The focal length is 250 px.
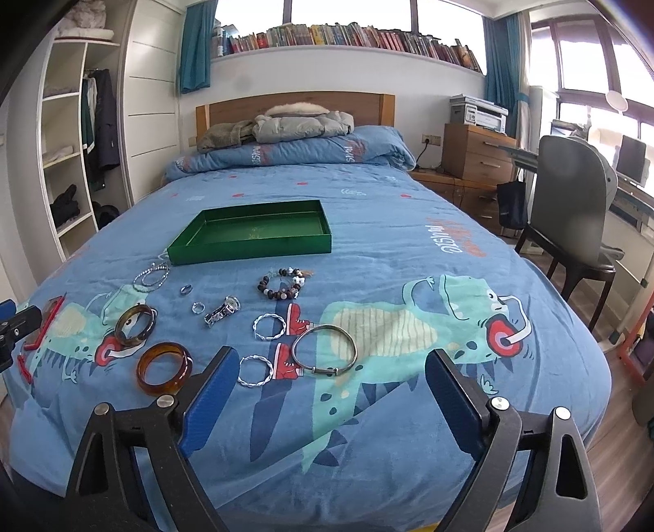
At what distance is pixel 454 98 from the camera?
1431mm

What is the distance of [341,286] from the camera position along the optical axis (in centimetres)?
35.2

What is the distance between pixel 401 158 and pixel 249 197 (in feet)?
3.41

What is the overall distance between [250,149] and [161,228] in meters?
0.95

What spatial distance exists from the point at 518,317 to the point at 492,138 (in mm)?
1747

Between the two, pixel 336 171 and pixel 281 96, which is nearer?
pixel 336 171

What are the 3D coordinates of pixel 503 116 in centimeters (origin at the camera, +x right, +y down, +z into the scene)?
(132.2, -126.4, 130.8)

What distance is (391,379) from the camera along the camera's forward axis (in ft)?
0.77

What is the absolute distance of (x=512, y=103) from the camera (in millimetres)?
1287

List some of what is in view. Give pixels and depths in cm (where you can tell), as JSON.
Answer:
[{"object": "plain silver bangle", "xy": [324, 350]}, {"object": "amber bangle", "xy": [164, 368]}, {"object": "watch", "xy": [223, 312], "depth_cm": 30.0}, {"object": "wooden dresser", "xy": [475, 153], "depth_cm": 142.5}, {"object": "empty green tray", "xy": [245, 249], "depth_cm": 40.0}, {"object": "chair", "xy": [572, 221]}]

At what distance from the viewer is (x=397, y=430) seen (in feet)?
0.62

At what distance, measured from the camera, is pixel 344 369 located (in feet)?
0.81

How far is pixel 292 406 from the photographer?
0.21m

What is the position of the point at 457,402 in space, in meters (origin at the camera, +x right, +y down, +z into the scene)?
(0.044, 0.043, 0.073)

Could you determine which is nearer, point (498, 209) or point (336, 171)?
point (336, 171)

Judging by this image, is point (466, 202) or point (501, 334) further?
point (466, 202)

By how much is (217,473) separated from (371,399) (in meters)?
0.16

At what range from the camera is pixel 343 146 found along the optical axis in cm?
131.9
